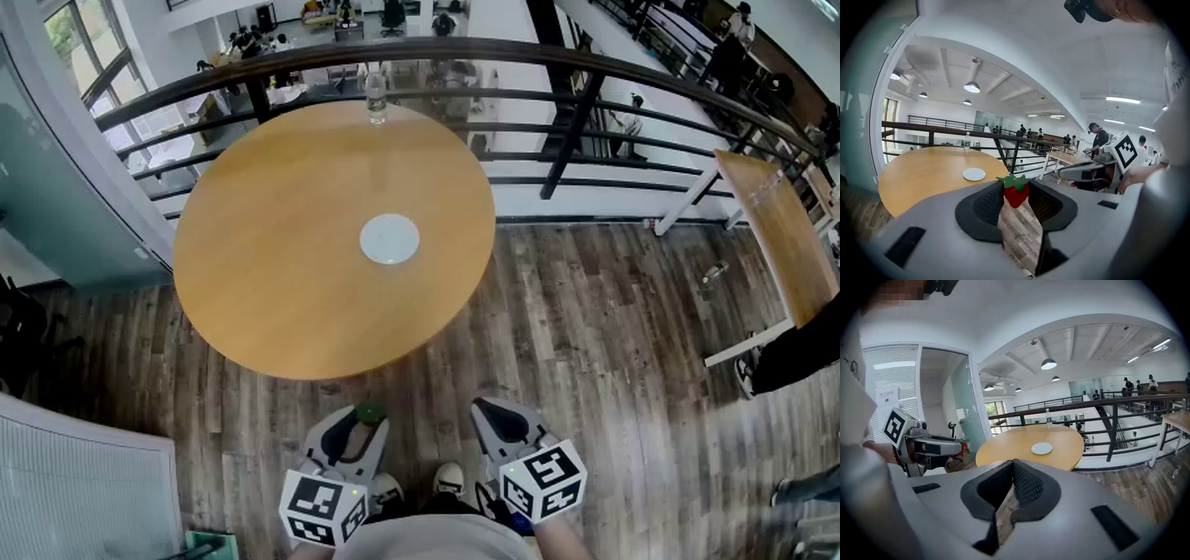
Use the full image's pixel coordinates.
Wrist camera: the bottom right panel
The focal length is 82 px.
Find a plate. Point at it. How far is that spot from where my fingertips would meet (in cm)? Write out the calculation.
Where the fingertips would meet: at (1009, 456), depth: about 10.7 cm
Plate: at (1041, 449), depth: about 55.6 cm
Ahead = object depth - fingertip depth = 55.6 - 10.7 = 44.9 cm
Right of the fingertips: about 20.3 cm
Down from the fingertips: about 17.3 cm
Straight-line distance = sqrt(ahead^2 + right^2 + down^2) = sqrt(44.9^2 + 20.3^2 + 17.3^2) = 52.2 cm
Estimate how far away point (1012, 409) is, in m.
6.913
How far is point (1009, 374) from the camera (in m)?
5.216
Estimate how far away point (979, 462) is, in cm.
55.0
